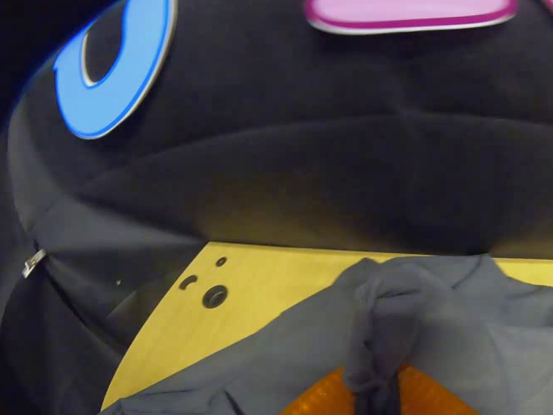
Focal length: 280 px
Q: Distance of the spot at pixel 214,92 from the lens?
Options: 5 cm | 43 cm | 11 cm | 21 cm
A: 21 cm
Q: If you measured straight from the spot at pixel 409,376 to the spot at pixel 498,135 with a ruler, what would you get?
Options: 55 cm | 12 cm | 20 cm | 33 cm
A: 20 cm
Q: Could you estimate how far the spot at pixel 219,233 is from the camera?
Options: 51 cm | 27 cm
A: 51 cm
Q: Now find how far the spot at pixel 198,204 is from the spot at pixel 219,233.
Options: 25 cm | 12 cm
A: 12 cm
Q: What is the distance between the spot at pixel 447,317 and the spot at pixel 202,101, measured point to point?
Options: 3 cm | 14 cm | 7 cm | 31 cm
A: 31 cm
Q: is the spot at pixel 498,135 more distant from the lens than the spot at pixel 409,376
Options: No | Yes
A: Yes
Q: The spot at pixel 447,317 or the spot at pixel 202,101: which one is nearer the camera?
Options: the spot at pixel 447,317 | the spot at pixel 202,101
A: the spot at pixel 447,317
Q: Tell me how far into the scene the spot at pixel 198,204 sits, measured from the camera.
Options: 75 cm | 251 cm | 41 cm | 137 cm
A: 41 cm
